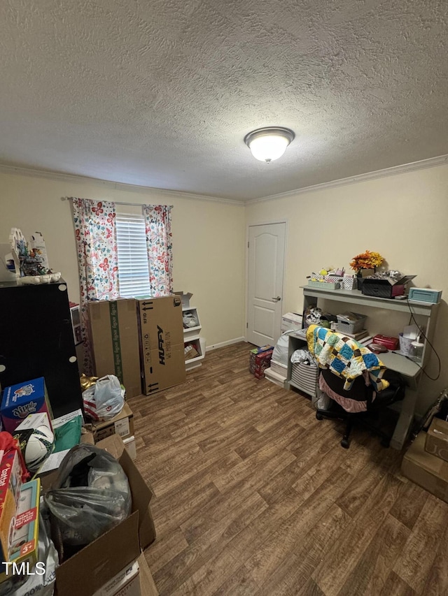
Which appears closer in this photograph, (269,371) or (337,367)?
(337,367)

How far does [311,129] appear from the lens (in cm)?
156

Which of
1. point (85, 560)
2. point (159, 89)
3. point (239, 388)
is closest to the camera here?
point (85, 560)

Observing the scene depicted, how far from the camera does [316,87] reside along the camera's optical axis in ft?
3.78

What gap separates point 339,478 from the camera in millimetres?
1728

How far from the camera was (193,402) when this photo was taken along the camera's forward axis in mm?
2627

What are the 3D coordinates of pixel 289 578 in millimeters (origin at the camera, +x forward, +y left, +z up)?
(1197, -339, -1454)

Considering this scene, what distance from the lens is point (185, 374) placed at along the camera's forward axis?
305 cm

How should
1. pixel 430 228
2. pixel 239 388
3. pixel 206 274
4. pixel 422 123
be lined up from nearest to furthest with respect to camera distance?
pixel 422 123
pixel 430 228
pixel 239 388
pixel 206 274

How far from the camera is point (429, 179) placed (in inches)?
83.0

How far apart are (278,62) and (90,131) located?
1285 mm

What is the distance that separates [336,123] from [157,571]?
2797mm

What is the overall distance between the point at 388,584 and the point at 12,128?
343 centimetres

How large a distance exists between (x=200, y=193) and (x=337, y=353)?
9.11 feet

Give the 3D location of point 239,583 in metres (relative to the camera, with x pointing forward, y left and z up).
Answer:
(1.18, -0.08, -1.46)

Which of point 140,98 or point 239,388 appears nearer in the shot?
point 140,98

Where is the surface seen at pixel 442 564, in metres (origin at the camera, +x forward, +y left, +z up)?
(1.25, -1.18, -1.44)

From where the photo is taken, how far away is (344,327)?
8.41 feet

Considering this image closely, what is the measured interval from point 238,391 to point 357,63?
2.86 meters

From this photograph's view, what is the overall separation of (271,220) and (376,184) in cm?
142

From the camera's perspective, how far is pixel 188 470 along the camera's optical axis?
1.80m

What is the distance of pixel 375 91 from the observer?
1.18 meters

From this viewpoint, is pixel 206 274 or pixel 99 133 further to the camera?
pixel 206 274
